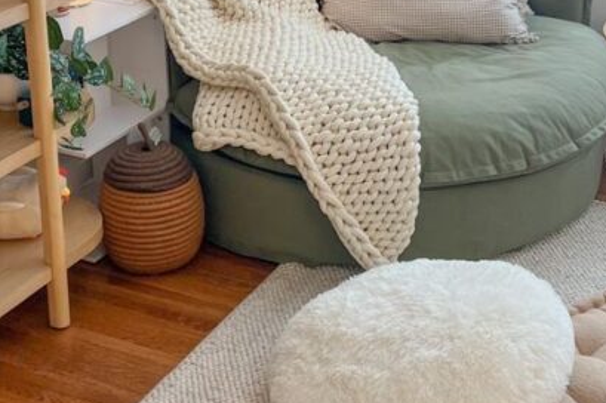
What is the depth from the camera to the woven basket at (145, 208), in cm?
280.7
